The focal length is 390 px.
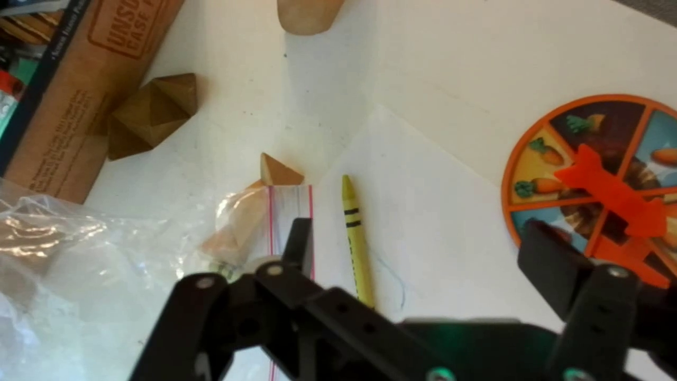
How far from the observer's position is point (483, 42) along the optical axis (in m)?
0.200

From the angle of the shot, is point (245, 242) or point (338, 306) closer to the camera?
point (338, 306)

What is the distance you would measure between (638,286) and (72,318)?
0.291 m

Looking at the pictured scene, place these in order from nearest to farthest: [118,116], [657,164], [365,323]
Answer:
[365,323] → [657,164] → [118,116]

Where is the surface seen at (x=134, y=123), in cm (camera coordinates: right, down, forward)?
(-11.4, -3.8, 21.5)

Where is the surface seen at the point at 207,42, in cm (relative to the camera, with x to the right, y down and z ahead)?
(-7.9, -8.9, 22.9)

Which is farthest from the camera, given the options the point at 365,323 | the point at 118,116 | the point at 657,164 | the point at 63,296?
the point at 63,296

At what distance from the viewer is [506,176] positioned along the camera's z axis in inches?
7.68

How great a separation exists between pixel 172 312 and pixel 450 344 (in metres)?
0.067

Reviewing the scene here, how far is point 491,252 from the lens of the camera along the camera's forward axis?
197 mm

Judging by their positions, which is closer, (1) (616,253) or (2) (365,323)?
(2) (365,323)

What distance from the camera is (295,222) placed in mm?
148

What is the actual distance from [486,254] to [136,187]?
0.675 ft

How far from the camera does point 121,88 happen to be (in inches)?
8.67

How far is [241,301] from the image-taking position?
11.0 centimetres

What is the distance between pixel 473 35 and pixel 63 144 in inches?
8.72

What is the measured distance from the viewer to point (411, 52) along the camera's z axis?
0.678ft

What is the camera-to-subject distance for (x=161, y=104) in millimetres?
216

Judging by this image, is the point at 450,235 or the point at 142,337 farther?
the point at 142,337

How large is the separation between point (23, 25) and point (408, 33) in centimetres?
18.4

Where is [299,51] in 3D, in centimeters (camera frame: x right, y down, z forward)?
(-2.3, -7.9, 21.8)

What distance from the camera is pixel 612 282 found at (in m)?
0.110

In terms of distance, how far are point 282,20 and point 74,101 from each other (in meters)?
0.115
